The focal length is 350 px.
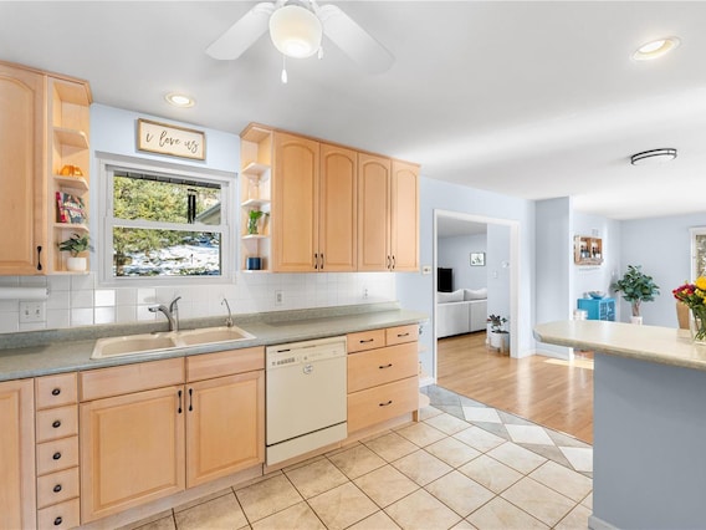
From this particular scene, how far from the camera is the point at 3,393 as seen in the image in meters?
1.61

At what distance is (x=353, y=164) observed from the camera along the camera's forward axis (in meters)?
3.00

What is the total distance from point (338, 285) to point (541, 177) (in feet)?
8.57

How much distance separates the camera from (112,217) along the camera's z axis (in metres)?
2.43

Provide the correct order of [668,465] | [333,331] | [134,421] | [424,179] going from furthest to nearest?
[424,179] > [333,331] > [134,421] > [668,465]

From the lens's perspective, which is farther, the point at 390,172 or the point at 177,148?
the point at 390,172

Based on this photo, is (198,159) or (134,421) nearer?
(134,421)

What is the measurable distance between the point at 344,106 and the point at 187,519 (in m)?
2.59

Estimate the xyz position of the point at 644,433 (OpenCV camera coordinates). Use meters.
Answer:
(1.38, 0.80, 1.58)

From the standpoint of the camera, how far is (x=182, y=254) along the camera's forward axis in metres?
2.68

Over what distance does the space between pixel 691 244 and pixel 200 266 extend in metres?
8.35

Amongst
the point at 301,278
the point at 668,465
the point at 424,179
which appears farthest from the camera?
the point at 424,179

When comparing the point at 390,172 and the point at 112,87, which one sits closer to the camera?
the point at 112,87

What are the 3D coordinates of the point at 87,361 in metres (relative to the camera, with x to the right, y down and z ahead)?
(-1.32, 0.48, 1.78)

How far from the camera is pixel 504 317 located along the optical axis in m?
5.52

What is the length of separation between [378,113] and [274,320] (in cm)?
178

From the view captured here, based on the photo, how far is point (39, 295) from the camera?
2037mm

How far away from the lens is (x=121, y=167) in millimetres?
2445

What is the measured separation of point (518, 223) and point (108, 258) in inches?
191

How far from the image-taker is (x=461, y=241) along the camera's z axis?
31.2 ft

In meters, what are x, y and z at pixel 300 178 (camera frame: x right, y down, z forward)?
(-0.41, -0.68, 2.72)

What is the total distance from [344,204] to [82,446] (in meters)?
2.23

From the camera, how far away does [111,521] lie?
1.89 m
